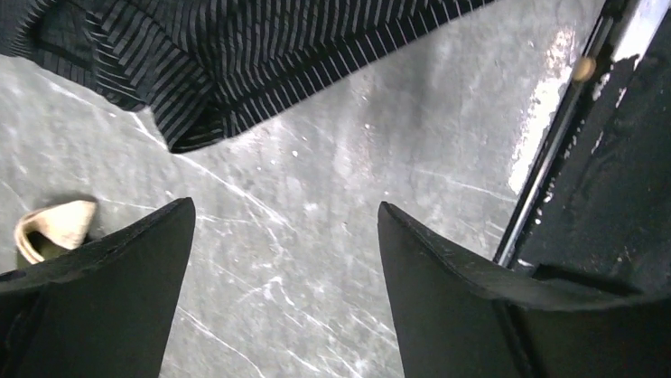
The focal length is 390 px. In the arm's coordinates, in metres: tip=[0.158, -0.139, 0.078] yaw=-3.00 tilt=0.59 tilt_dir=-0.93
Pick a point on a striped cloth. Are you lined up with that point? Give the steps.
Striped cloth: pixel (205, 32)
Where the gripper would land: (332, 149)
Offset right in the picture ~ -0.065 m
Offset up in the picture ~ 0.060 m
Picture right, in the arm's axes = (cos(yaw), sin(yaw)) = (cos(-3.00), sin(-3.00)) = (-0.990, -0.141)
Picture up, in the arm's axes = (-sin(yaw), cos(yaw)) = (0.141, -0.990)
Move = offset right * picture right + offset up * picture up = -0.065 * (-0.990, -0.141) + 0.060 * (0.141, -0.990) = (0.073, -0.050) m
Goal = tip + move = (0.158, -0.139) + (0.073, -0.050) = (0.231, -0.189) m
Length of the move = sqrt(0.073**2 + (-0.050)**2) = 0.088 m
Lined up (within 0.02 m)? 0.088 >= 0.02, so no
